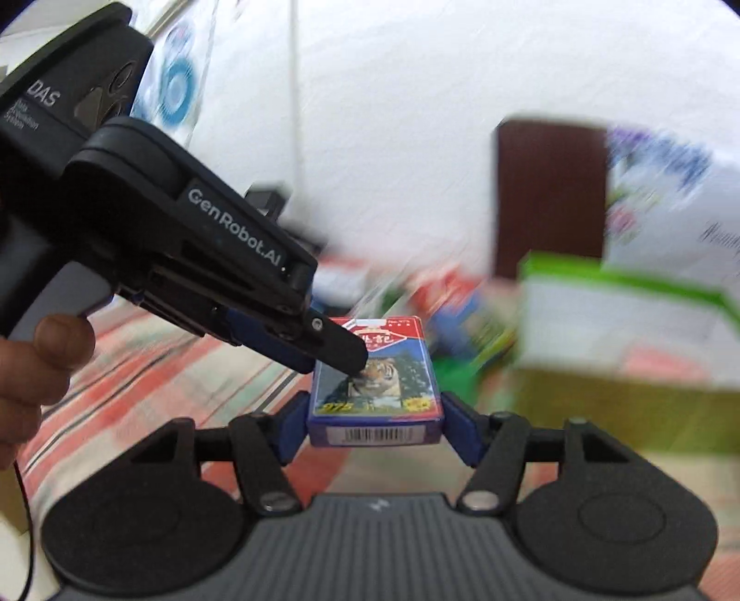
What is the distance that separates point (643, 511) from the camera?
42 mm

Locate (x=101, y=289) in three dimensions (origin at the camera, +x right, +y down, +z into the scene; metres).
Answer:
(-0.089, -0.010, 0.084)

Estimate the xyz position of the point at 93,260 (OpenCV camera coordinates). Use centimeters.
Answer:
(-9.1, -1.9, 8.0)

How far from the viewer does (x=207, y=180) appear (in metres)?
0.08

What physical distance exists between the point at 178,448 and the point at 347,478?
0.500 feet

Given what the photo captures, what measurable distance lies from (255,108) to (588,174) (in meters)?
0.64

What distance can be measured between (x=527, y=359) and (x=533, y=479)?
75 millimetres

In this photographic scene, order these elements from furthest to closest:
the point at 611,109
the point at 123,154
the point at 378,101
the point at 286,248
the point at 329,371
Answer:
the point at 378,101, the point at 611,109, the point at 329,371, the point at 286,248, the point at 123,154

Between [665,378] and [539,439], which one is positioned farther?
[665,378]

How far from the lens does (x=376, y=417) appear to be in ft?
0.40

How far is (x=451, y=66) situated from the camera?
1.342 feet

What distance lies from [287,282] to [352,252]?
0.54m

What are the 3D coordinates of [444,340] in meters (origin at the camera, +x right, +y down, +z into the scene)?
(0.055, 0.018, 0.287)

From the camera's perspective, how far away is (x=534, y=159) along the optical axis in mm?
406

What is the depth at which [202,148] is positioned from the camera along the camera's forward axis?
709mm

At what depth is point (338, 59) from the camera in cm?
47.8

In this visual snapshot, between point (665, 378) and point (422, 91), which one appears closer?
point (665, 378)

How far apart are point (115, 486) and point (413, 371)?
4.62 inches

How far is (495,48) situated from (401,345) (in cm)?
48.5

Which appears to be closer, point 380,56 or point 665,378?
point 665,378

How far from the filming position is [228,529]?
4.6cm

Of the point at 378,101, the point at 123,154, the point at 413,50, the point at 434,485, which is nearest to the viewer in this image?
the point at 123,154

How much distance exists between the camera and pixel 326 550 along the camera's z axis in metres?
0.04
